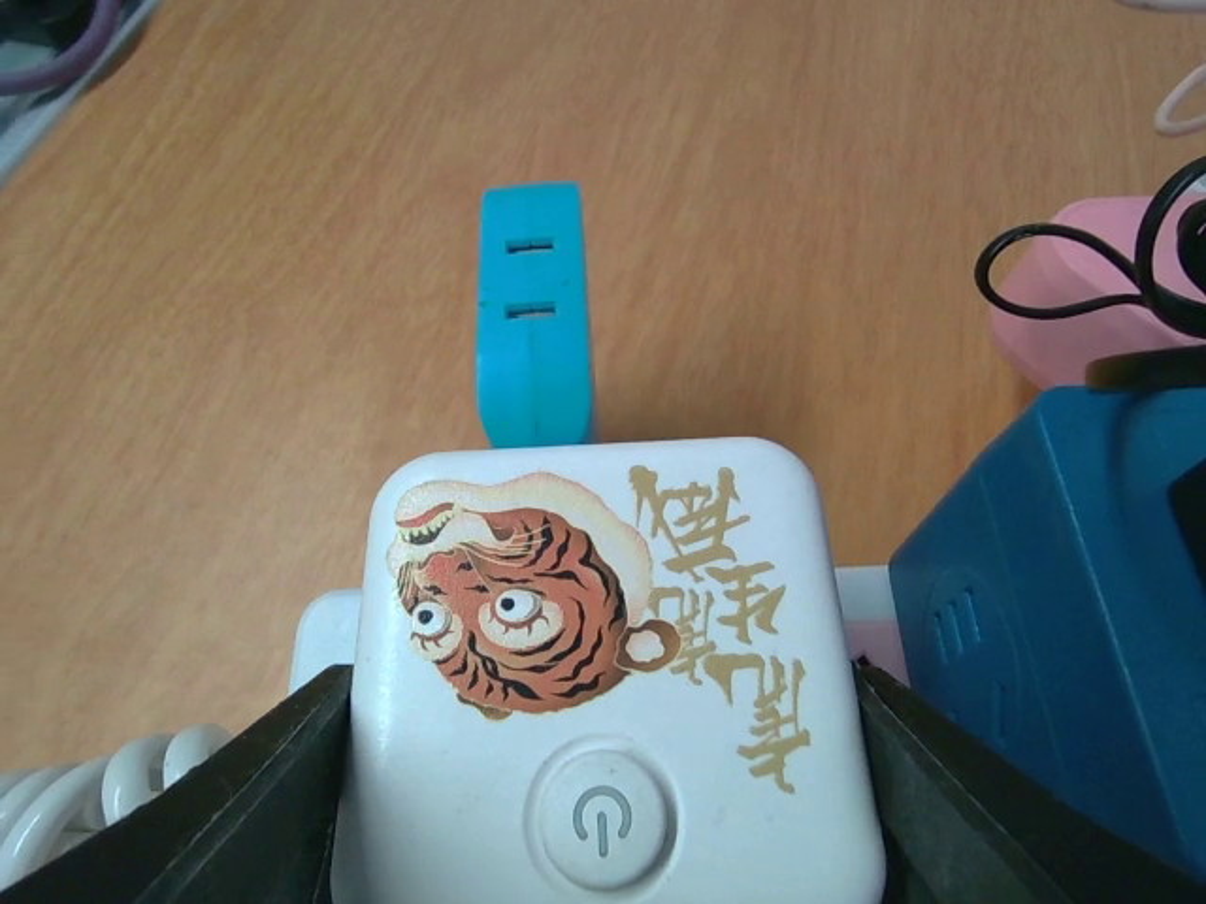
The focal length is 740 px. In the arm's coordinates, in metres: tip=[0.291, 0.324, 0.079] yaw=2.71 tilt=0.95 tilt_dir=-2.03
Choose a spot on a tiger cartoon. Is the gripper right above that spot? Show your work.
Tiger cartoon: at (521, 575)
Spot straight below the gripper: (602, 709)
Offset right in the picture ≈ -0.010 m
Offset up in the picture ≈ 0.012 m
Picture right, in the arm's axes = (cos(yaw), sin(yaw)) = (cos(2.71), sin(2.71)) = (-0.908, 0.418)
Picture up, in the arm's axes = (-sin(yaw), cos(yaw)) = (-0.418, -0.908)
Move = offset right * picture right + offset up * picture up = -0.010 * (-0.908, 0.418) + 0.012 * (-0.418, -0.908) = (0.004, -0.015) m
Goal = tip + move = (0.291, 0.324) + (0.004, -0.015) = (0.295, 0.309) m
Length of the move = sqrt(0.004^2 + (-0.015)^2) = 0.016 m
Lined up (within 0.02 m)? 0.016 < 0.02, so yes
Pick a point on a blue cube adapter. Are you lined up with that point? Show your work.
Blue cube adapter: at (534, 321)
Spot straight below the gripper: (602, 709)
Offset right in the picture ≈ -0.010 m
Offset up in the picture ≈ 0.051 m
Picture right, in the arm's axes = (cos(yaw), sin(yaw)) = (cos(2.71), sin(2.71)) = (-0.908, 0.418)
Picture up, in the arm's axes = (-sin(yaw), cos(yaw)) = (-0.418, -0.908)
Move = offset right * picture right + offset up * picture up = -0.010 * (-0.908, 0.418) + 0.051 * (-0.418, -0.908) = (-0.012, -0.050) m
Goal = tip + move = (0.291, 0.324) + (-0.012, -0.050) = (0.279, 0.274) m
Length of the move = sqrt((-0.012)^2 + (-0.050)^2) = 0.051 m
Lined up (within 0.02 m)? 0.051 >= 0.02, so no
